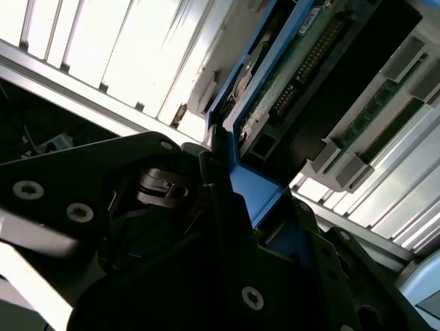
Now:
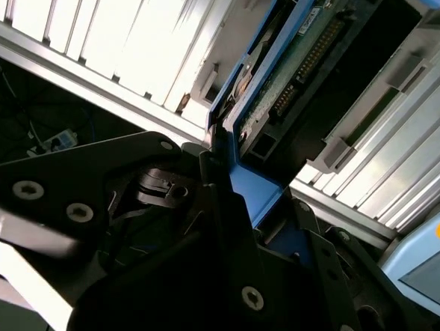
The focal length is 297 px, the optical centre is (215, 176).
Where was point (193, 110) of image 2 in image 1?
[190, 123]
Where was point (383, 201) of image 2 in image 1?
[400, 221]
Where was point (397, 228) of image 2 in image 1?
[414, 249]
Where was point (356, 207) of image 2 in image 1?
[370, 227]
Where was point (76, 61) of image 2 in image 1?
[58, 68]
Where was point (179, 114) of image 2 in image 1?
[175, 127]
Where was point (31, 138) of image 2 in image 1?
[26, 143]
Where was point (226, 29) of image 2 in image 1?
[227, 33]
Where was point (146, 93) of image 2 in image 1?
[138, 104]
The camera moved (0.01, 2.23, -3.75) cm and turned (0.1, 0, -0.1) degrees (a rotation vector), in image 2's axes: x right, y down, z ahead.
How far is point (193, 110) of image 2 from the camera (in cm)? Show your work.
Match in image 1: (190, 123)
Lens distortion: small
With the camera's turn undone = (190, 123) rotated by (-0.1, 0, 0.1) degrees = (190, 123)
Shift in y = 123 − 110 = 13 px
Pixels from centre = 123 − 176 = -53 px
Depth = (focal length × move down − pixels from centre × move ahead) ÷ shift = (297 × 2.23 − (-53) × (-3.75)) ÷ 13 = (662.31 − 198.75) ÷ 13 = 463.56 ÷ 13 = 35.7 cm
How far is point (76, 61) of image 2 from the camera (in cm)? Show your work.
Match in image 1: (58, 68)
Lens distortion: small
With the camera's turn undone = (58, 68) rotated by (-0.1, 0, 0.1) degrees = (58, 68)
Shift in x = 58 − 76 = -18 px
Pixels from centre = 58 − 215 = -157 px
Depth = (focal length × move right − pixels from centre × move ahead) ÷ shift = (297 × 0.01 − (-157) × (-3.75)) ÷ (-18) = (2.97 − 588.75) ÷ (-18) = -585.78 ÷ (-18) = 32.5 cm
